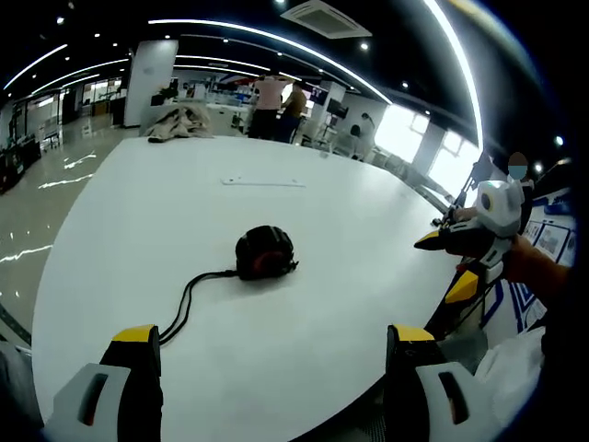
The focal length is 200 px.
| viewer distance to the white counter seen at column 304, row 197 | 60.2 centimeters |
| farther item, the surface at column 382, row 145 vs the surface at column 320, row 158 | the surface at column 382, row 145 |
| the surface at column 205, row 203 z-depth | 43.4 centimeters |
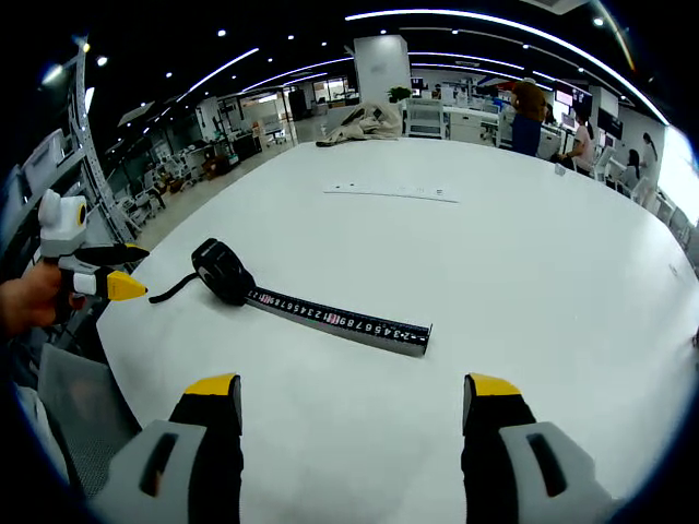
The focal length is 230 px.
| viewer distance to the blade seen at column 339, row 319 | 24.7 centimeters |
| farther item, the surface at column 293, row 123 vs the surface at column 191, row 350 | the surface at column 293, row 123 |
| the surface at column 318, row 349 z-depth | 23.5 centimeters |
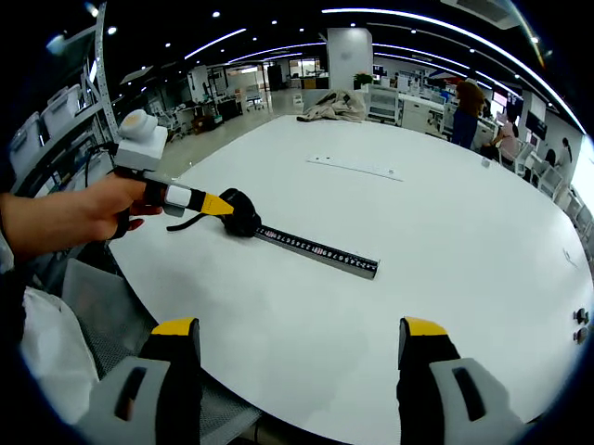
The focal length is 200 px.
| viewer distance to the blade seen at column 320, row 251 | 33.1 centimeters |
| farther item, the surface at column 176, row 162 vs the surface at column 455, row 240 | the surface at column 176, row 162 |
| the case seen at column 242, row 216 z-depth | 35.1 centimeters |
